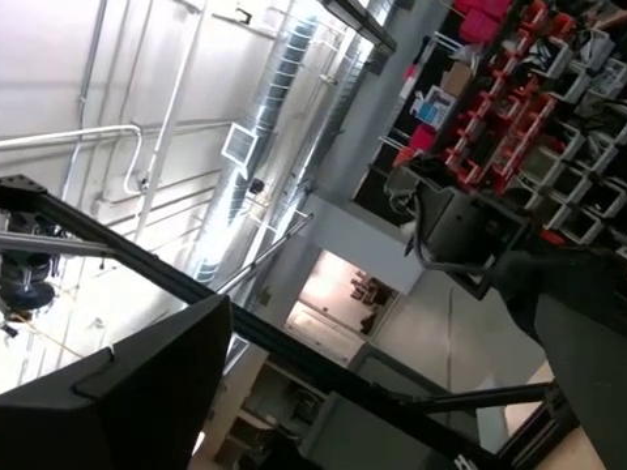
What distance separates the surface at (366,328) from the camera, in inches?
194.6 inches.
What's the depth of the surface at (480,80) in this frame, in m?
1.971 meters.
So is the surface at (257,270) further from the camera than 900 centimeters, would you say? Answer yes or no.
No.
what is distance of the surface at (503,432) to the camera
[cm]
81.0 centimeters.
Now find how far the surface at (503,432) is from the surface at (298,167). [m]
4.294 meters.
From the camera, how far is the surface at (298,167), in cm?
490.4 centimeters.
